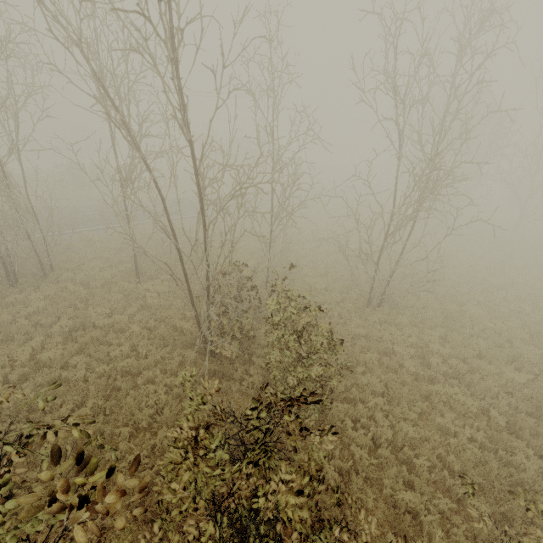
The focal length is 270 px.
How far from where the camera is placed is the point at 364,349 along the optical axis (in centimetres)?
990

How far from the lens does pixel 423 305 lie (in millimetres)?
13281

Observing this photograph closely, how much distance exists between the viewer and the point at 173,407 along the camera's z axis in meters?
7.36

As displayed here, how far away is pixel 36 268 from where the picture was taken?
13.6 metres

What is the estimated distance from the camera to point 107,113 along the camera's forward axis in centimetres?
661

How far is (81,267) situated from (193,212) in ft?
38.4

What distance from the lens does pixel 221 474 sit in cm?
363

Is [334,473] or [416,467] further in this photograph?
[416,467]

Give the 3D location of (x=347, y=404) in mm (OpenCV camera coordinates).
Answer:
(2303, 4027, 8234)

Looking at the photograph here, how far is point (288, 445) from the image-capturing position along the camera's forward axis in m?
6.72

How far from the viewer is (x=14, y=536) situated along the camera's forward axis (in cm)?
188

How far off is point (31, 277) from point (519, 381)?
19.6 meters

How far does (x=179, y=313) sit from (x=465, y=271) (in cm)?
1639

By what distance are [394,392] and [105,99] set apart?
14407mm

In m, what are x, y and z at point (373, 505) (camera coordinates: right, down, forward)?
(2.15, 4.91, 5.70)

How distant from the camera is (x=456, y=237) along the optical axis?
77.0 ft

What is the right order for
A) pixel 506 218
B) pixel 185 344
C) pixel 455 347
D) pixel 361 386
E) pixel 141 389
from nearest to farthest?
pixel 141 389, pixel 361 386, pixel 185 344, pixel 455 347, pixel 506 218

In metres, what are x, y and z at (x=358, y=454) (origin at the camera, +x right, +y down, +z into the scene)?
(2.06, 4.34, 6.45)

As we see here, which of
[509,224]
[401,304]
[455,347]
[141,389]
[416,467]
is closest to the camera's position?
[416,467]

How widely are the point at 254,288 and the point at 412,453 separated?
5941 mm

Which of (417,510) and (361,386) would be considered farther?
(361,386)

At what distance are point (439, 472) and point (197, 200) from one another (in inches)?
1084
